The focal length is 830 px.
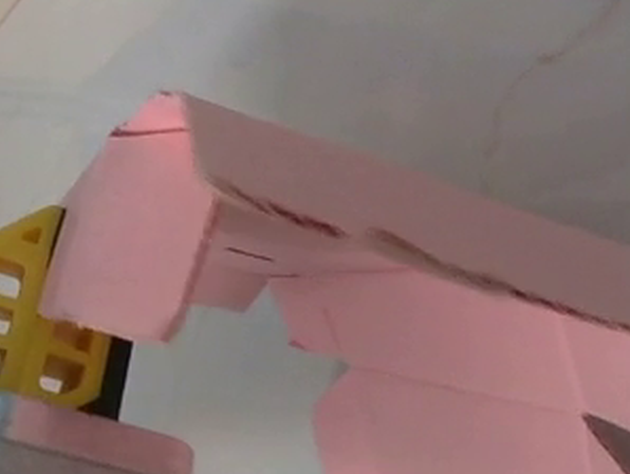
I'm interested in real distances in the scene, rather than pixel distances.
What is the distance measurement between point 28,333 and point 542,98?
186 millimetres

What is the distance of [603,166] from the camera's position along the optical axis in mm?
271

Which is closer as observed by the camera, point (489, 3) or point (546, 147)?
point (546, 147)

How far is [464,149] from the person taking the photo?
319mm

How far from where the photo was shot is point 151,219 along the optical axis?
0.143 metres

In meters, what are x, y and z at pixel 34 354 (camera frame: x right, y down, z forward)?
(-0.070, 0.029, 0.205)

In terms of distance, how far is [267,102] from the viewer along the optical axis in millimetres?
423

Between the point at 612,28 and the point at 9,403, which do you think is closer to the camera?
the point at 9,403

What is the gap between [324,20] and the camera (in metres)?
0.387

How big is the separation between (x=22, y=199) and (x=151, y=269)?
63.1 centimetres

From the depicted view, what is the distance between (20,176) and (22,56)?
0.333ft

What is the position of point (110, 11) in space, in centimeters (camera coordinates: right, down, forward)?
(-13.7, -15.0, 57.1)

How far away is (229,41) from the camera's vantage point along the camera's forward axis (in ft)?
1.478

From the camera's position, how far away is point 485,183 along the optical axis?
1.017 feet

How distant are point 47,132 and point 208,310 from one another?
11.13 inches

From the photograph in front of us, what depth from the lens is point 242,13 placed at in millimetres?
441
